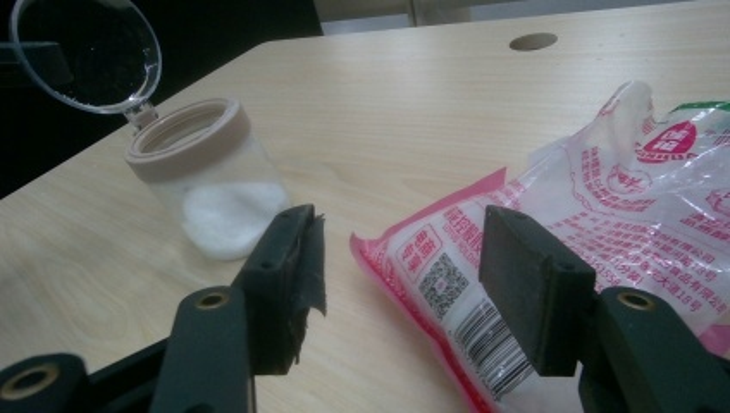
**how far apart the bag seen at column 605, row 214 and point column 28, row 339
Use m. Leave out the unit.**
0.371

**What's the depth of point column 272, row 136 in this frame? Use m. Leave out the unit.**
0.409

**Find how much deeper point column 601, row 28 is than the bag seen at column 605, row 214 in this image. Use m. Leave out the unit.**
0.243

